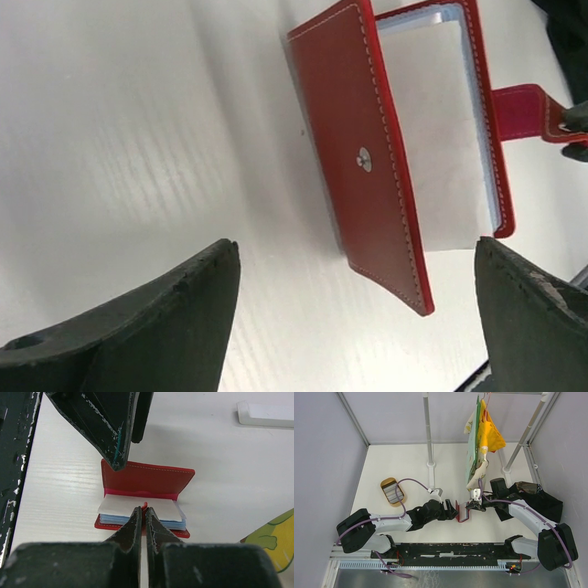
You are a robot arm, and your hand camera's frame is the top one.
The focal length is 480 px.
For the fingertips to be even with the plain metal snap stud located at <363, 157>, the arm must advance four centimetres.
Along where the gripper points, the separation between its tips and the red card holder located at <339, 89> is six centimetres.
